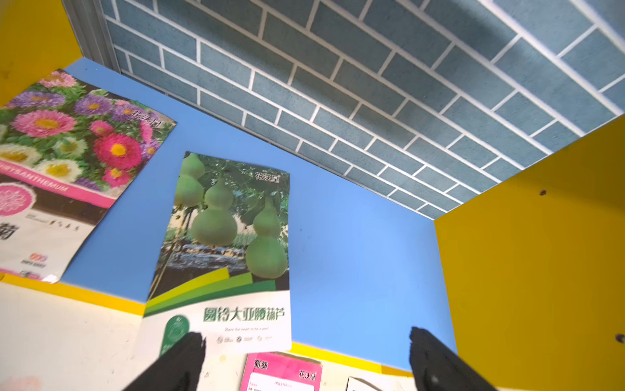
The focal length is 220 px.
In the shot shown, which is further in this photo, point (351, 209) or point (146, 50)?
point (146, 50)

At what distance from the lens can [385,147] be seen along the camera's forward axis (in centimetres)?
43.5

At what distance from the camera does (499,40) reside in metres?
0.284

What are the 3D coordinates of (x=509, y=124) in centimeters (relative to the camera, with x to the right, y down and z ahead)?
(33.4, -13.0, 35.8)

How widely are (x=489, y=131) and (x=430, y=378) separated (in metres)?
0.439

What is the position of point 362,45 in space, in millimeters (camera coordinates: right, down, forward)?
(83, -222, 316)

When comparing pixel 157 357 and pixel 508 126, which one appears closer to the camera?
pixel 157 357

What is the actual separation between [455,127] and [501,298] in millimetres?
271

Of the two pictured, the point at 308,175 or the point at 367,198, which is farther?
the point at 367,198

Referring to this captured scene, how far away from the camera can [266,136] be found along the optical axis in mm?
470

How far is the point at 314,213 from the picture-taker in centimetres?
26.1

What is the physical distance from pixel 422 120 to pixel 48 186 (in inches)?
18.68

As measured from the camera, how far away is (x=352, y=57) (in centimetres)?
33.0

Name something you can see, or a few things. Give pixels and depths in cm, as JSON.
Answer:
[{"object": "flower bag", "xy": [67, 135], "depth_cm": 19.4}, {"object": "gourd seed bag", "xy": [229, 236], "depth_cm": 20.7}]

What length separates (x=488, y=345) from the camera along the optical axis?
225mm

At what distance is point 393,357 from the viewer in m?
0.221

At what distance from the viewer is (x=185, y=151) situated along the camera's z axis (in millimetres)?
232

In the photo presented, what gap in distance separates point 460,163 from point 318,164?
287 millimetres
